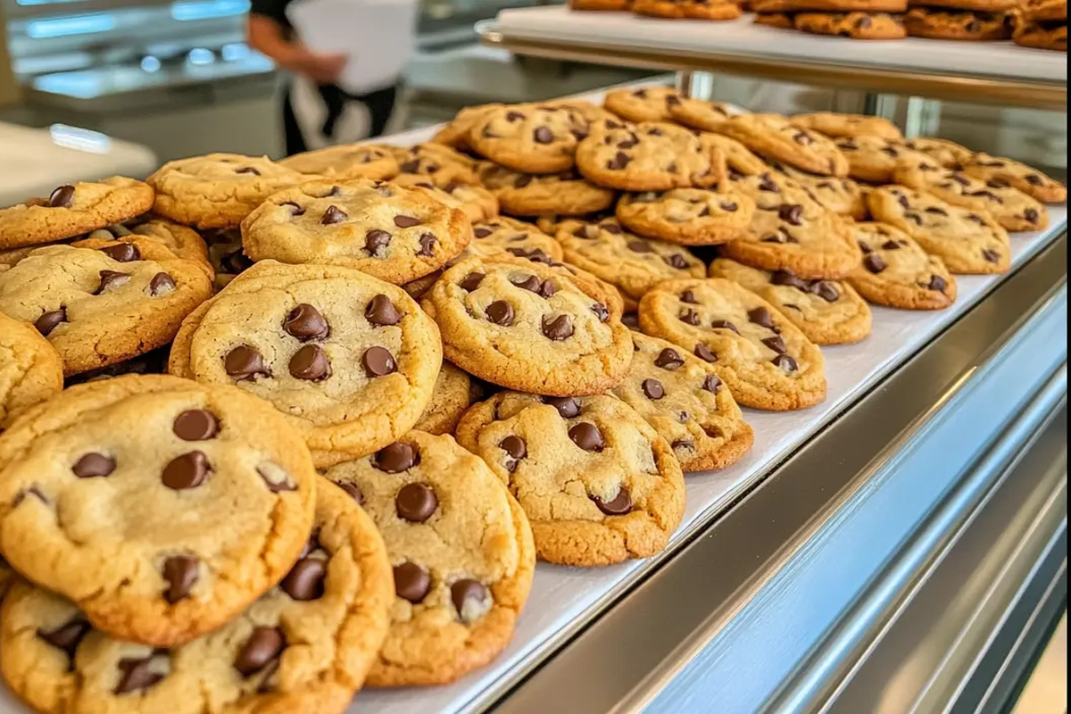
Give the depth of the chocolate chip cookie near (318,352) relative to the camera. Tell me briefly.
Answer:
It's about 47.3 cm away.
Is it the case that point (270,327) is closer to the camera than point (153,568)? Yes or no?
Answer:
no
If I'm looking through this camera, how far away is point (899,532)? Tell me briefly.
Answer:
Its depth is about 55.3 cm.
